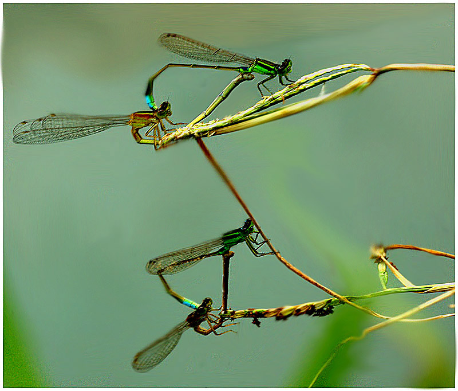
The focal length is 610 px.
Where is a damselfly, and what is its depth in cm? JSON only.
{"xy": [91, 126], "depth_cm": 9.6}
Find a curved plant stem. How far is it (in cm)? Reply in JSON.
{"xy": [268, 241], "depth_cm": 8.8}
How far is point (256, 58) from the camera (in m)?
0.09
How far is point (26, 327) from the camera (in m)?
0.10
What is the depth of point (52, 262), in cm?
9.9
